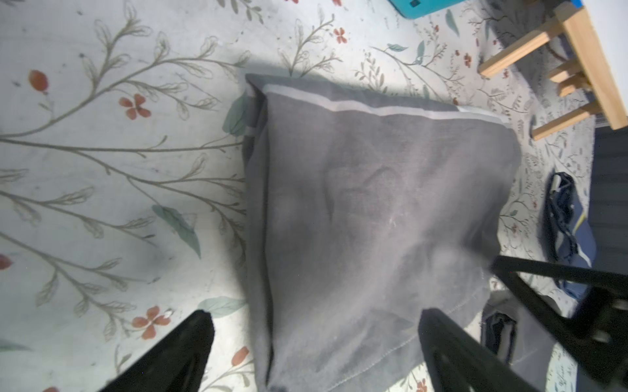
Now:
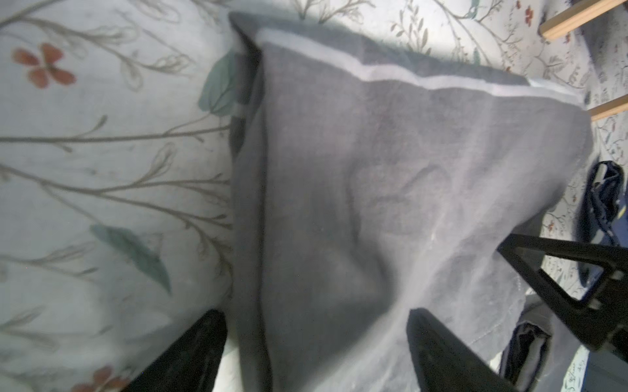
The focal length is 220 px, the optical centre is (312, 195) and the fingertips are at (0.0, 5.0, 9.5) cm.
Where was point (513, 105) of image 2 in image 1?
[447, 125]
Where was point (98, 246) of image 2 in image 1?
[156, 219]
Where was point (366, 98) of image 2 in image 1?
[334, 122]
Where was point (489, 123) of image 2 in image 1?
[430, 139]
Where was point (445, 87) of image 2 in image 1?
[392, 114]
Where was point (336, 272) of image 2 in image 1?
[316, 240]
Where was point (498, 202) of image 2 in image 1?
[449, 199]
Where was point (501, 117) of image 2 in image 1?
[439, 134]
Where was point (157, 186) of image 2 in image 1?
[194, 181]
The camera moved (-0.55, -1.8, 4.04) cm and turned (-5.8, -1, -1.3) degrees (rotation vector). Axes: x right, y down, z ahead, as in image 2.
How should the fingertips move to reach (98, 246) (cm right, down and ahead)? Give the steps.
Match in image 1: (156, 219)
Lens distortion: small
With the camera's turn undone = (156, 219) rotated by (5.8, 1, 1.3) degrees = (162, 193)
Shift in x = 162 - 98 = 64 px
Pixels from centre = 162 - 312 = -150 px
Depth = (focal length * move right - pixels from centre * move ahead) / shift = (220 * (-0.55) - (-150) * 4.04) / 64 = (-121 - (-606)) / 64 = 485 / 64 = 7.6 cm
Right of the camera ≈ -7.4 cm
Down from the camera ≈ 1.6 cm
From the fingertips = (right, down, depth) - fingertips = (-7.4, 1.6, 7.6) - (0.0, 5.0, 9.5) = (-7.4, -3.4, -1.9) cm
Is that point where the fingertips would close? no
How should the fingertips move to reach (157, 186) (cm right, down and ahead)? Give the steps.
Match in image 1: (194, 181)
Lens distortion: small
With the camera's turn undone = (194, 181) rotated by (5.8, 1, 1.3) degrees = (198, 156)
Shift in x = 198 - 157 = 41 px
Pixels from centre = 198 - 312 = -114 px
Depth = (focal length * move right - pixels from centre * move ahead) / shift = (220 * (-0.55) - (-114) * 4.04) / 41 = (-121 - (-460.56)) / 41 = 339.56 / 41 = 8.3 cm
Right of the camera = (x - centre x) * depth / focal length = (157 - 312) * 8.3 / 220 = -5.8 cm
Down from the camera = (y - centre y) * depth / focal length = (186 - 195) * 8.3 / 220 = -0.3 cm
From the fingertips = (right, down, depth) - fingertips = (-5.8, -0.3, 8.3) - (0.0, 5.0, 9.5) = (-5.8, -5.3, -1.2) cm
Is that point where the fingertips would close? no
